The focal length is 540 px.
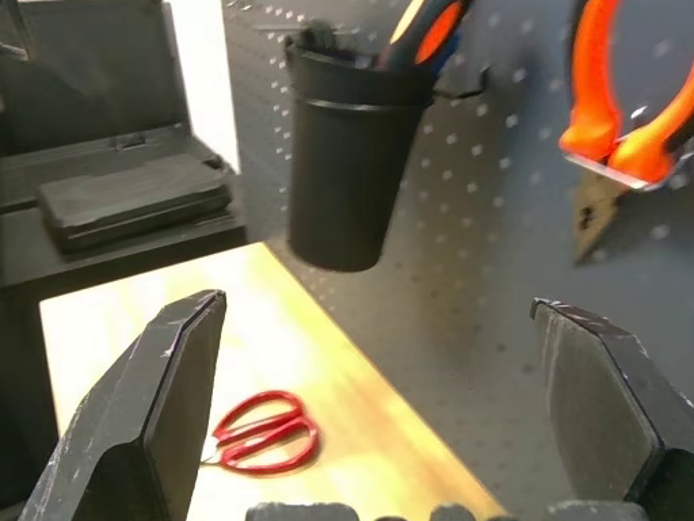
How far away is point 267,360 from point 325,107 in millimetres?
337

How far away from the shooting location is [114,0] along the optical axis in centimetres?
143.4

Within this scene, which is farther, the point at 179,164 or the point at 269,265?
the point at 179,164

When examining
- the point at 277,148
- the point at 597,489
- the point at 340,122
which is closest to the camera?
the point at 597,489

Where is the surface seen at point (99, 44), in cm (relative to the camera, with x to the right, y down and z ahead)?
(-66.1, -57.7, 144.0)

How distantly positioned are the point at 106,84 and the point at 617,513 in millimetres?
1652

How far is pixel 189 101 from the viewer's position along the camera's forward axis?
5.182ft

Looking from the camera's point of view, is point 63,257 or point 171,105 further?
point 171,105

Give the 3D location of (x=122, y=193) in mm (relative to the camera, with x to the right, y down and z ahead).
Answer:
(-427, -128, 1019)

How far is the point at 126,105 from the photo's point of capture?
1515 mm

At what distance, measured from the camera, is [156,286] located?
2.170 ft

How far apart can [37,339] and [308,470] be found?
2.220 ft

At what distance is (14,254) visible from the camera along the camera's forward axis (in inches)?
36.80

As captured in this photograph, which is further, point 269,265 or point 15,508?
point 15,508

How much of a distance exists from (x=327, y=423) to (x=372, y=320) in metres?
0.106

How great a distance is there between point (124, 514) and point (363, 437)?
1.327ft

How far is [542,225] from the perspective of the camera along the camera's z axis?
0.302 metres

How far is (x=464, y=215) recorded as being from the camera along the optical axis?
1.184ft

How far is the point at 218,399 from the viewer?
501mm

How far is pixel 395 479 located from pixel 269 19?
452mm

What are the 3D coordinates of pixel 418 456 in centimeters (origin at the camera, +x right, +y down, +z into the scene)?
(6.0, 16.5, 44.8)

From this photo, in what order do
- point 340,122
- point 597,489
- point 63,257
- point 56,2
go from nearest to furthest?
1. point 597,489
2. point 340,122
3. point 63,257
4. point 56,2

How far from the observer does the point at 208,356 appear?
0.377 feet
